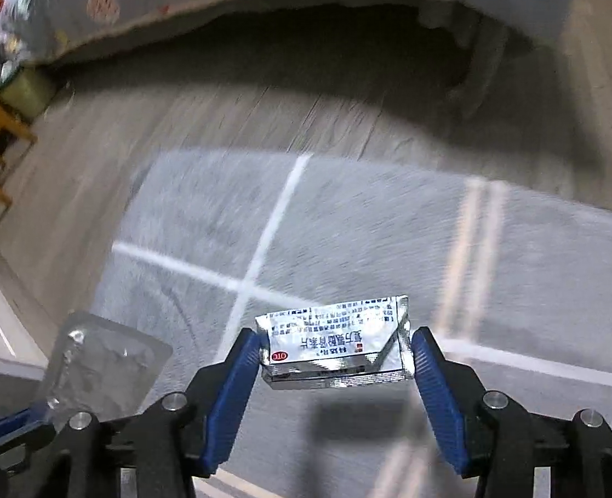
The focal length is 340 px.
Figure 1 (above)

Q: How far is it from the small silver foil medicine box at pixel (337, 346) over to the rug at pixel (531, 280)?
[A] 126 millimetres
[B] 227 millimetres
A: A
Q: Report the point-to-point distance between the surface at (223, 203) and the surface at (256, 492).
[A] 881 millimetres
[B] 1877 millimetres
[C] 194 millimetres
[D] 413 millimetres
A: C
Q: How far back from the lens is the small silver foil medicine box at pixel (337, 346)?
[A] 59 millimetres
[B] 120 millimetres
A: B
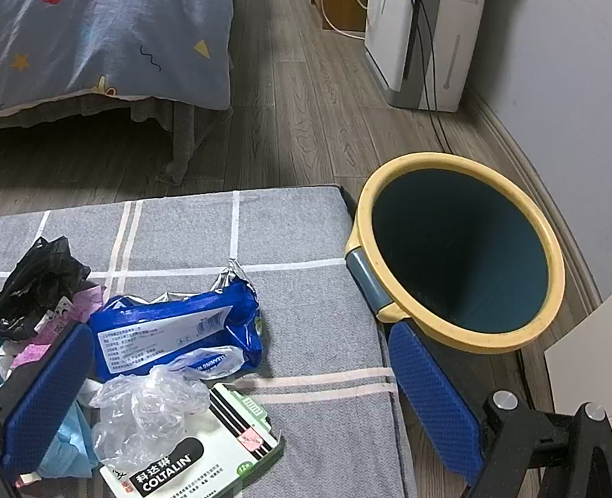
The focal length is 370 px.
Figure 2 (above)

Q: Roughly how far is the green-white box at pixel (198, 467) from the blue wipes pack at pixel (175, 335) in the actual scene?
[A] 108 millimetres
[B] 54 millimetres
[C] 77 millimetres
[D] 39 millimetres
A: A
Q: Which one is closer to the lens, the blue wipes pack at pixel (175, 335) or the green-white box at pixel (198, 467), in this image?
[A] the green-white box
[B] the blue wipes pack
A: A
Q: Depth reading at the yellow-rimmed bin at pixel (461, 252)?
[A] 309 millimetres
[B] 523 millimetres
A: B
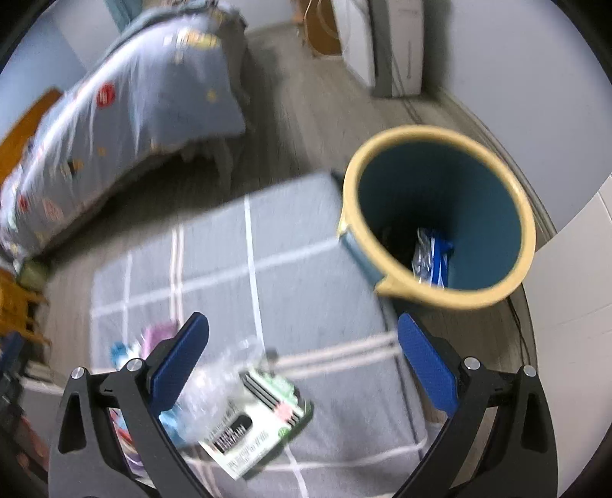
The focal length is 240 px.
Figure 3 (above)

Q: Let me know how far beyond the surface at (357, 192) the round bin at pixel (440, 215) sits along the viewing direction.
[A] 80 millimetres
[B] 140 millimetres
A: B
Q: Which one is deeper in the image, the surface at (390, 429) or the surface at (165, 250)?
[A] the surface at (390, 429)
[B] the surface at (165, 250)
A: B
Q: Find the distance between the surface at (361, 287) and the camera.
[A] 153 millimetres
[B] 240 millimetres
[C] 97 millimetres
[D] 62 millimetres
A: B
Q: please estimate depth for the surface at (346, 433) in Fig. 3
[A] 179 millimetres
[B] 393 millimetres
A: A
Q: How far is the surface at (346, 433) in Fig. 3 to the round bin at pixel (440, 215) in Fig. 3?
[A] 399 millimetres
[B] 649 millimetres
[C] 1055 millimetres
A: A
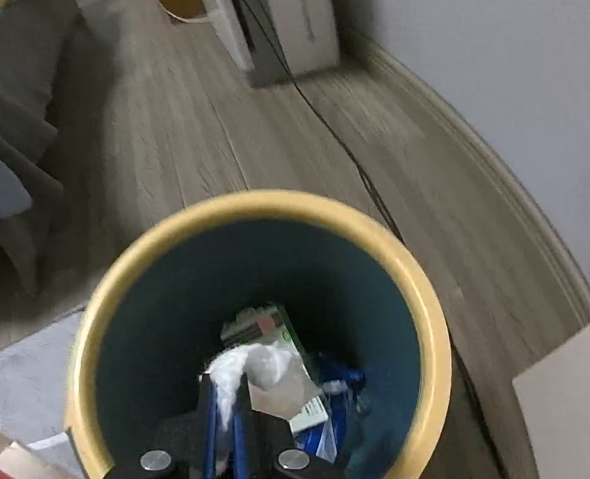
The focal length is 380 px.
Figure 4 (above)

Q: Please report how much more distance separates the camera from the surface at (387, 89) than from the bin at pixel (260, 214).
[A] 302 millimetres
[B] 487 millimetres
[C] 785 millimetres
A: B
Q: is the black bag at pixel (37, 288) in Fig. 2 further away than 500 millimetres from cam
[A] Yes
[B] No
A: B
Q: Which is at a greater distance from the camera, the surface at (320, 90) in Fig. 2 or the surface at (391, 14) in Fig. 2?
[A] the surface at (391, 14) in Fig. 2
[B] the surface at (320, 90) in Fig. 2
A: B
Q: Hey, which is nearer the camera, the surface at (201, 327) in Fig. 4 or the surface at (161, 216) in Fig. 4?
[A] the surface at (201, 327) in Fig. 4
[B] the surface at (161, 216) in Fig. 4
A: A
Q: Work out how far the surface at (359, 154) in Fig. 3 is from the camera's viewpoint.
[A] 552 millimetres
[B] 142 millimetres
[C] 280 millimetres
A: C
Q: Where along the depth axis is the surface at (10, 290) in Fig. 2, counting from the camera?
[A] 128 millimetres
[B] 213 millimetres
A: B
